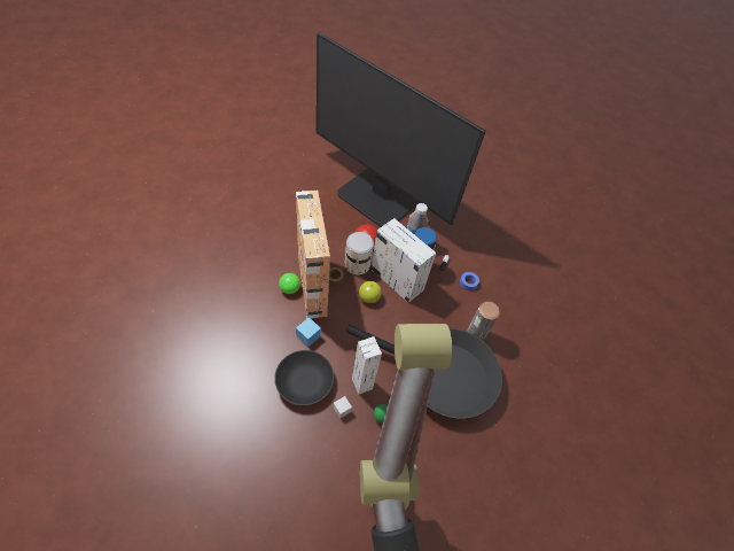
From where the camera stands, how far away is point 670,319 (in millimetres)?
1436

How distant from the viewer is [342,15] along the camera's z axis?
221.5 centimetres

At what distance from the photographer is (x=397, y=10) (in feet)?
7.482

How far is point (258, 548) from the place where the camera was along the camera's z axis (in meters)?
1.018

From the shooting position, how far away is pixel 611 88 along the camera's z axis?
207.8 centimetres

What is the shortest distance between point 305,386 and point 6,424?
26.16 inches

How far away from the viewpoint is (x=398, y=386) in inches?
29.83

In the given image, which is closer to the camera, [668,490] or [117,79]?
[668,490]

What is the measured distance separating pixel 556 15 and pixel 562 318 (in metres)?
1.722

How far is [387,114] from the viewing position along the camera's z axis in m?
1.337

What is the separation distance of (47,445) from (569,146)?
72.26 inches

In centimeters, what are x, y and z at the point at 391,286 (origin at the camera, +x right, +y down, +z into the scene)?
(6.9, 3.1, 140.5)

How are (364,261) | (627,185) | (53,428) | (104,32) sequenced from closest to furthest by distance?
1. (53,428)
2. (364,261)
3. (627,185)
4. (104,32)

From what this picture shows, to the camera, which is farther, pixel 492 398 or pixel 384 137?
pixel 384 137

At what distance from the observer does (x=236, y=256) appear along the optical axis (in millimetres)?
1424

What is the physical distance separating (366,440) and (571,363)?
589 millimetres

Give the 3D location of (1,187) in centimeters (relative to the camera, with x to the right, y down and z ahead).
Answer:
(-109.0, -26.2, 148.9)
